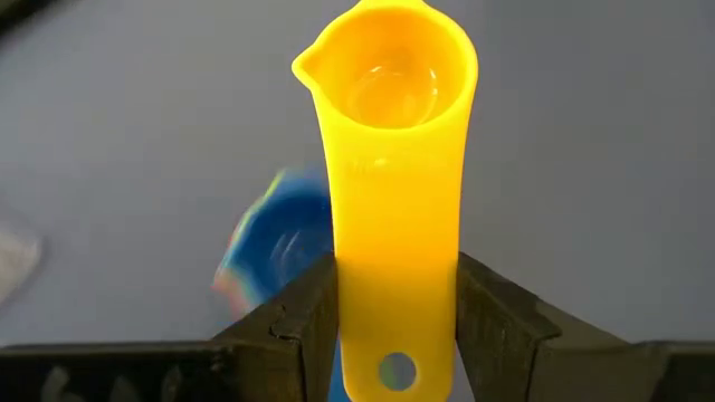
(1) Give me the range from the camera to the yellow measuring cup located at column 390, row 101. Answer in m.
Solution: 0.107 m
(2) Pixel column 39, row 194 is how far from the camera in m?
Solution: 0.237 m
(3) distance from camera to pixel column 563, row 149 in m?
Solution: 0.255 m
(4) Say whether pixel column 526, row 210 is located less than 0.1 m from the camera that shot this. (yes/no)
Solution: no
(5) How far is pixel column 537, row 212 from where the picture was taken in m?
Solution: 0.235 m
(6) Which of these two is further from the camera: pixel column 16, row 300, pixel column 207, row 370?
Solution: pixel column 16, row 300
(7) How far does the camera sit from pixel column 547, row 262 in m?
Solution: 0.221 m
